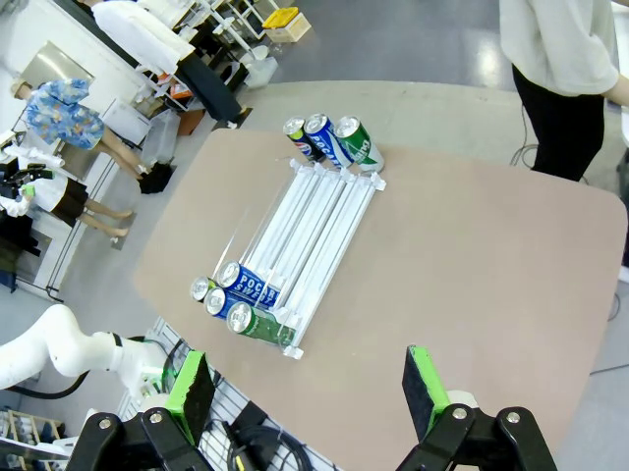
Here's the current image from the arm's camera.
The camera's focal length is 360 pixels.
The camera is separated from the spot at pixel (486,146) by 1.56 meters.
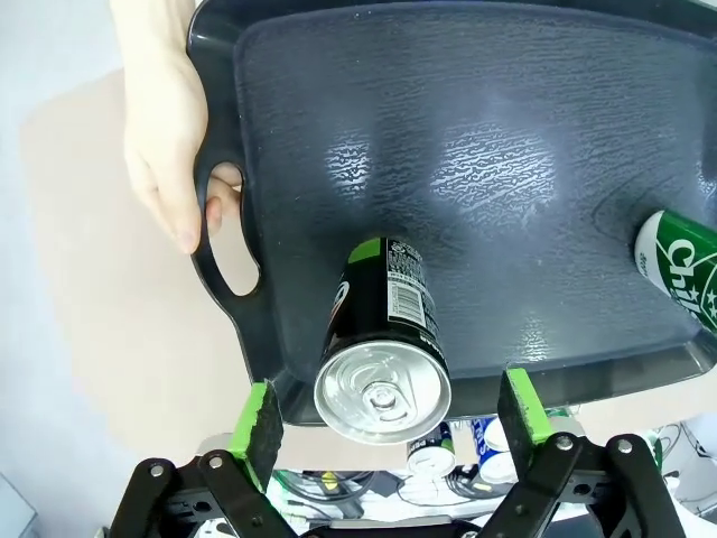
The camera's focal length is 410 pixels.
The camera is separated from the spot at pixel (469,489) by 0.75 meters.
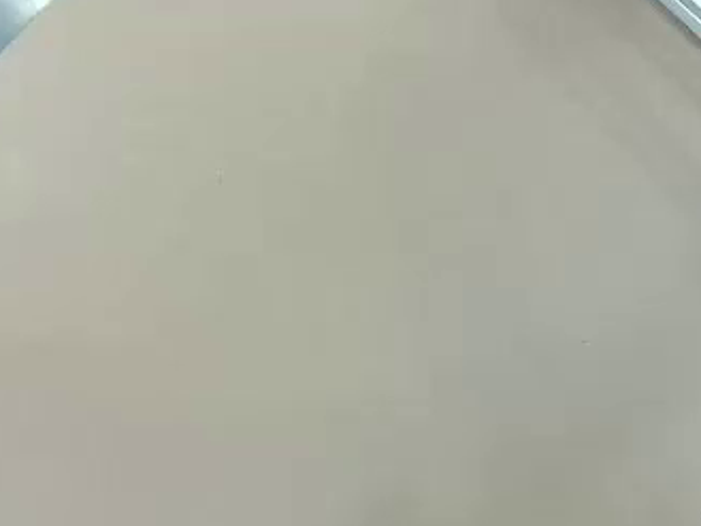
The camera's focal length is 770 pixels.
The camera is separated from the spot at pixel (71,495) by 0.28 meters.
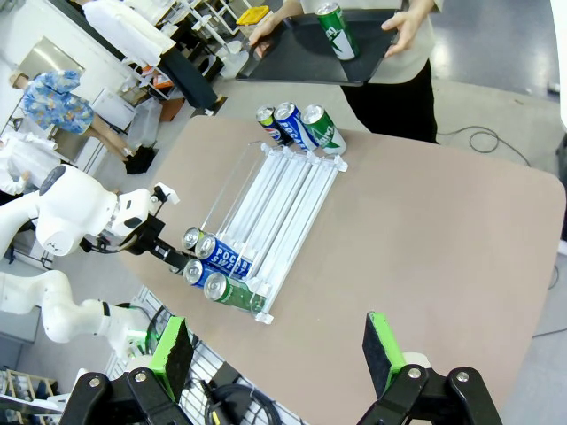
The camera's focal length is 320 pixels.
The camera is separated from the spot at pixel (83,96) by 3.17 meters.
